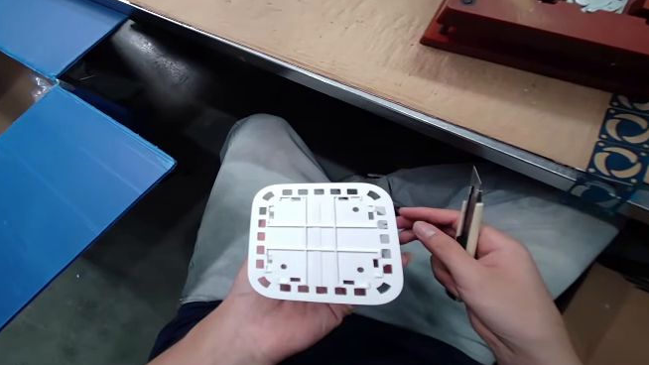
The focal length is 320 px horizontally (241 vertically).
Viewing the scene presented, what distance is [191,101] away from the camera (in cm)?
96.6

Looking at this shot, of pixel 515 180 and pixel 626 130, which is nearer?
pixel 626 130

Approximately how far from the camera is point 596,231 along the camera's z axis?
0.419 meters

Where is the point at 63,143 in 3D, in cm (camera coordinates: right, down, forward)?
(-28.0, -5.4, 29.6)

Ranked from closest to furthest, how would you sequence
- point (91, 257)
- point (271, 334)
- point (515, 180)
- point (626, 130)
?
point (271, 334) < point (626, 130) < point (515, 180) < point (91, 257)

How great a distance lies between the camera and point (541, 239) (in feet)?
1.343

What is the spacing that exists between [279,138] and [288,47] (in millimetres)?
245

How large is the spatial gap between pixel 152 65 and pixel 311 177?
86.5cm

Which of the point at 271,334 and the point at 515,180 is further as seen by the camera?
the point at 515,180

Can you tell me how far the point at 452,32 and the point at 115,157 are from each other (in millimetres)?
356

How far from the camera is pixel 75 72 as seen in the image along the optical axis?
0.904 metres

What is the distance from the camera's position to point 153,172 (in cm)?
27.8

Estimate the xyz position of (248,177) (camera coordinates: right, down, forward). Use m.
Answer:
(-0.113, -0.011, 0.449)

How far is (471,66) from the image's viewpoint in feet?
1.019

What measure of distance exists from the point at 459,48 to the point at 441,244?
0.766 ft

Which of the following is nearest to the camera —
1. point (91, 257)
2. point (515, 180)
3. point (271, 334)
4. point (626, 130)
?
point (271, 334)

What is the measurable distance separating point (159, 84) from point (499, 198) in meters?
1.014

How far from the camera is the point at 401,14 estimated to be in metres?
0.306

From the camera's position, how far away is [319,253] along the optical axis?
19.3cm

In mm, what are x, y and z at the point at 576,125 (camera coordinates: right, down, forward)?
(219, -71, 316)

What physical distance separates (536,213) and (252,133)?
40.2 cm

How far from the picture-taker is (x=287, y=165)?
19.29 inches

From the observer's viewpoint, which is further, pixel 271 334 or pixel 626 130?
pixel 626 130
